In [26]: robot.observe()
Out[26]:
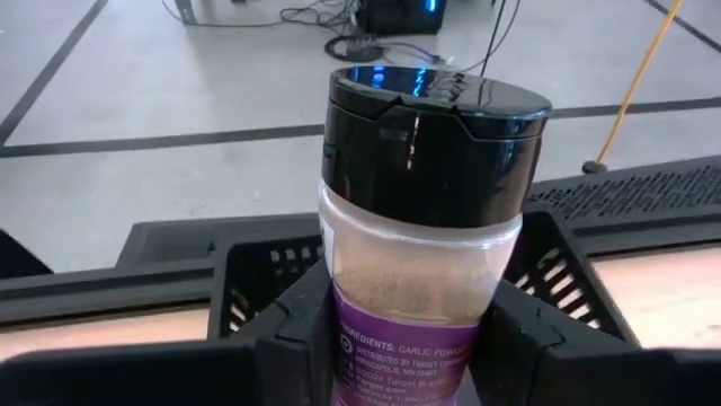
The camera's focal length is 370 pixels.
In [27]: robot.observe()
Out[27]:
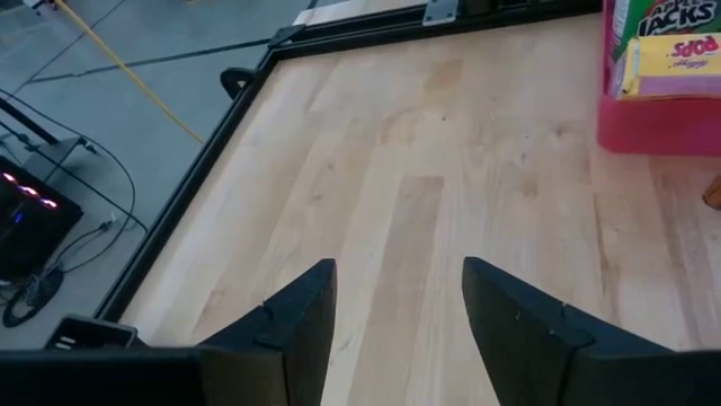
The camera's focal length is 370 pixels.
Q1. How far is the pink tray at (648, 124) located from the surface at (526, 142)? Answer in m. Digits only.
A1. 0.11

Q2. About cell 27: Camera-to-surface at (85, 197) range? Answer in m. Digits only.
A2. 2.21

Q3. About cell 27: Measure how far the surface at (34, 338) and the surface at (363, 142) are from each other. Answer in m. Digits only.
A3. 2.00

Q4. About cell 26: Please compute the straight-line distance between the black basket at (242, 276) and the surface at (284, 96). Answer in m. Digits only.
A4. 1.67

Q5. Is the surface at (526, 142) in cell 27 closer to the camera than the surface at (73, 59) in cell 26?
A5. Yes.

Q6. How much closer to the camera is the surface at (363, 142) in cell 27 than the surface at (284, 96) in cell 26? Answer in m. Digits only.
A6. 1.23

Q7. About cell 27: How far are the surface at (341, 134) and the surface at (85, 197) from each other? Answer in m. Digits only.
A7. 2.40

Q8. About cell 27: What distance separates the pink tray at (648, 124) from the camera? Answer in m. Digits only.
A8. 0.31

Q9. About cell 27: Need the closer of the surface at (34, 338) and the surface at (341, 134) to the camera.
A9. surface at (341, 134)

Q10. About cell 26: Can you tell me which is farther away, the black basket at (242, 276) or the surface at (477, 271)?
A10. black basket at (242, 276)

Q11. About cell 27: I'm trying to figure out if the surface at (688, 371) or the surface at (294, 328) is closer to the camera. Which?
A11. surface at (688, 371)

